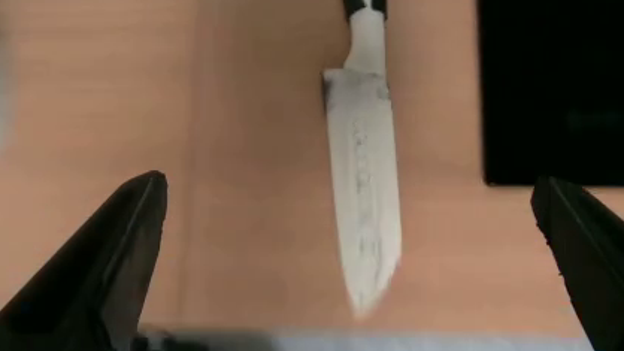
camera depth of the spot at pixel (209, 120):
33.0 cm
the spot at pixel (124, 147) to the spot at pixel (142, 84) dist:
4.4 cm
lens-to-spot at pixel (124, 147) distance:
33.2 cm
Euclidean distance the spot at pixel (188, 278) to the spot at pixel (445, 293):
16.7 cm
